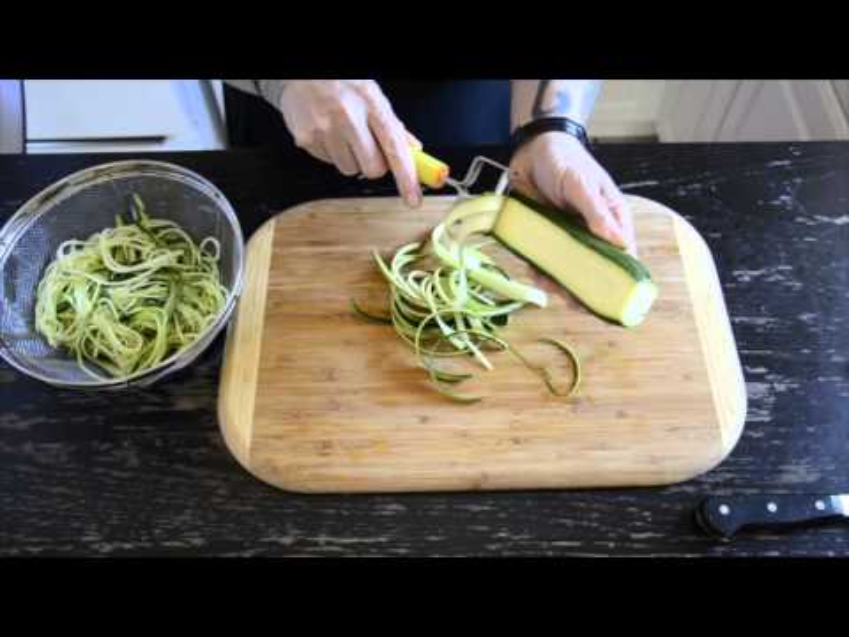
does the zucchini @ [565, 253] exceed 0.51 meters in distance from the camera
Yes.

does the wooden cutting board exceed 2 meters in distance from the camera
No.

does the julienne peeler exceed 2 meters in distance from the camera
No.

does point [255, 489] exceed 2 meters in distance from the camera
No.

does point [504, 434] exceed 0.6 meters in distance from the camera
Yes.

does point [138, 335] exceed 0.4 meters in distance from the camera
Yes.

